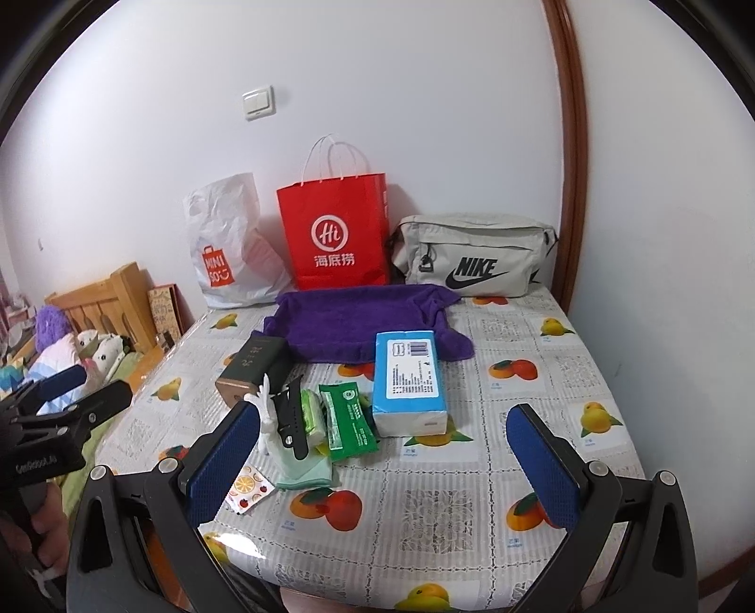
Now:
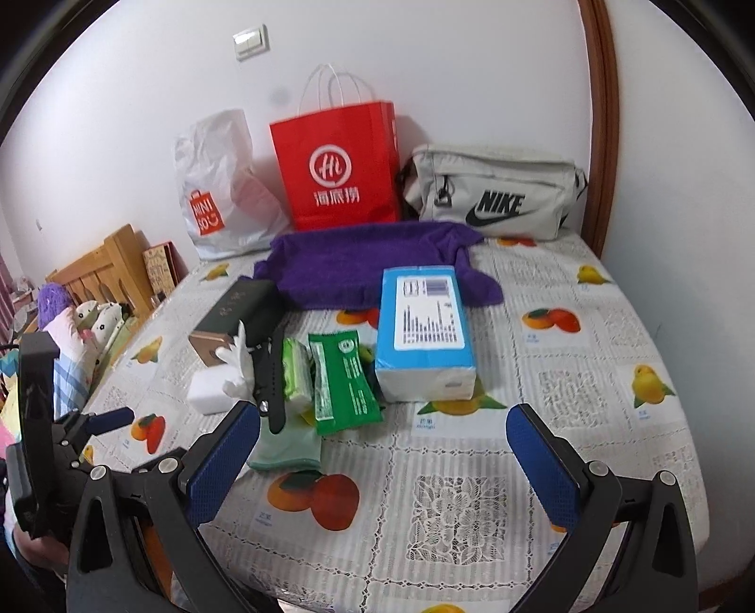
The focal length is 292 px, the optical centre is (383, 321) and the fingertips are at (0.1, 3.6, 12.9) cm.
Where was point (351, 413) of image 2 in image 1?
[355, 444]
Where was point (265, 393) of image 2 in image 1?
[289, 430]
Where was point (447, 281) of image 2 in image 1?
[426, 343]
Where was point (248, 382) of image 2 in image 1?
[274, 421]
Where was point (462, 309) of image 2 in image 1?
[438, 365]
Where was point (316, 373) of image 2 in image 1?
[327, 415]
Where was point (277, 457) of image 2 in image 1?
[298, 478]
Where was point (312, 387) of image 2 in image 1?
[325, 426]
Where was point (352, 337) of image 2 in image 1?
[353, 388]
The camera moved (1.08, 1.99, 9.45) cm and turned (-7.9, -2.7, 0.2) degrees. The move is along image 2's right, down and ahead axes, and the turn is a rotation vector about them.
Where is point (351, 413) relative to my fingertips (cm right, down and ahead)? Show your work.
Same point in image 1: (355, 444)
Lens distortion: small
With the camera's turn undone = (355, 444) rotated by (7.9, 2.7, -0.2) degrees = (370, 399)
Disparity in x = 370 - 351 = 19 px
Pixels from centre = 370 - 383 = -13 px
Depth = (focal length × move right - pixels from centre × move ahead) / disparity = (292 × 1.08 - (-13) × 9.45) / 19 = (315.36 - (-122.85)) / 19 = 438.21 / 19 = 23.1 cm
Right of the camera ≈ -2.7 cm
Down from the camera ≈ 7.6 cm
Offset = (right, down, depth) - fingertips = (-2.7, 7.6, 23.1) - (0.1, 3.6, 12.9) = (-2.8, 4.0, 10.2) cm
Between the fingers? no
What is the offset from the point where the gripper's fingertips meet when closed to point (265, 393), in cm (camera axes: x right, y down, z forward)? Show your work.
Same point in image 1: (289, 430)
Lens distortion: small
With the camera's turn undone = (289, 430) rotated by (7.9, 2.7, -0.2) degrees = (308, 385)
Disparity in x = 308 - 265 = 43 px
Pixels from centre = 308 - 383 = -75 px
Depth = (focal length × move right - pixels from centre × move ahead) / disparity = (292 × 1.08 - (-75) × 9.45) / 43 = (315.36 - (-708.75)) / 43 = 1024.11 / 43 = 23.8 cm
Right of the camera ≈ -10.4 cm
Down from the camera ≈ 6.4 cm
Offset = (right, down, depth) - fingertips = (-10.4, 6.4, 23.8) - (0.1, 3.6, 12.9) = (-10.5, 2.8, 10.9) cm
Between the fingers? no
